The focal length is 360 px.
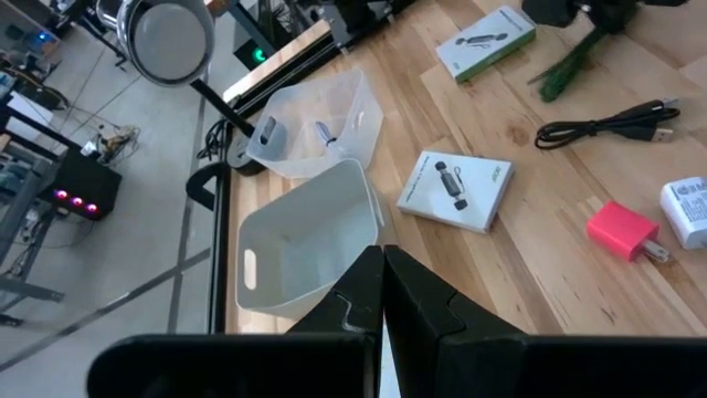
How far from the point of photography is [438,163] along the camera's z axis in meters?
0.44

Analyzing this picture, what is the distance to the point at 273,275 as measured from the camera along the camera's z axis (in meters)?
0.49

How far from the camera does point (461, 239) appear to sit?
0.40m

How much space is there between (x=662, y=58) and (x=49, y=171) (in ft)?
12.71

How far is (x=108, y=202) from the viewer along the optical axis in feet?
10.35

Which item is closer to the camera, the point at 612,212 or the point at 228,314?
the point at 612,212

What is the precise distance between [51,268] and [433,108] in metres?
4.09

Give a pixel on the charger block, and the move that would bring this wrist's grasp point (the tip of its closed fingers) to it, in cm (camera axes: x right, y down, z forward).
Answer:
[624, 231], offset (20.9, 0.5, 17.9)

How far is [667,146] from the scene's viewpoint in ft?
1.09

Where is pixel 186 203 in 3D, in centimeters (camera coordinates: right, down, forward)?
(-122.2, 1.4, 256.5)

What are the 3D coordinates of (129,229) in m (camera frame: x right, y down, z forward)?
(-1.809, 0.219, 2.839)

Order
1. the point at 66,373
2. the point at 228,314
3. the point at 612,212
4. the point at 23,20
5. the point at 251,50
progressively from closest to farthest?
the point at 612,212 < the point at 228,314 < the point at 251,50 < the point at 66,373 < the point at 23,20

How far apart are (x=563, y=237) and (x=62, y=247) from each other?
14.063ft

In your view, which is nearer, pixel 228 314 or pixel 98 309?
pixel 228 314

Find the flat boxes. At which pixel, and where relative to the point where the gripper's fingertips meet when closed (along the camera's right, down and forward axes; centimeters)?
[455, 191], offset (10.4, -3.1, 30.0)

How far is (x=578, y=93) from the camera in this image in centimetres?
40.6

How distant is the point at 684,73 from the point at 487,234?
250mm

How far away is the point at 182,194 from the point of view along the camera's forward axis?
2666 millimetres

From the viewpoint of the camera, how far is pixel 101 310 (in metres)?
2.48
